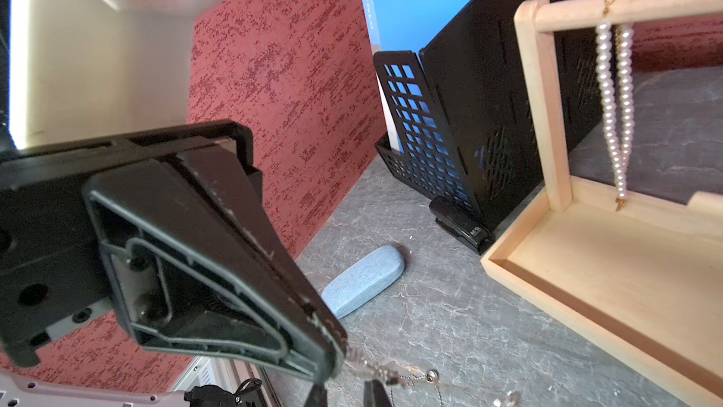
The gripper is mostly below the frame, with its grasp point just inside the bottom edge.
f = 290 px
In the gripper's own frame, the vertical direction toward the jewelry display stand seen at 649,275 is down.
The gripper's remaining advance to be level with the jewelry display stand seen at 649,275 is 18.9 centimetres.
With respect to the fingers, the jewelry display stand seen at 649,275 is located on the right.
